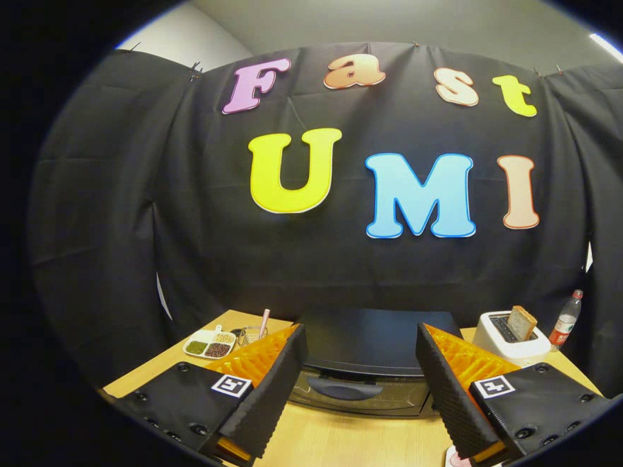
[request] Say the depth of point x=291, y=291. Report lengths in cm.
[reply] Looks like 75.3 centimetres.
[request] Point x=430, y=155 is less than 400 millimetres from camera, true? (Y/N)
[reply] N.
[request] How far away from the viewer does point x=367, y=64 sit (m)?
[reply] 0.635 metres from the camera.
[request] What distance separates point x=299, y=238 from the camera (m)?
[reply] About 0.730 metres.
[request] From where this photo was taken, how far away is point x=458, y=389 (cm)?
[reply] 5.3 centimetres.
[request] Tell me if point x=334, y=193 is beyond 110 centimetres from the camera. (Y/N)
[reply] N.
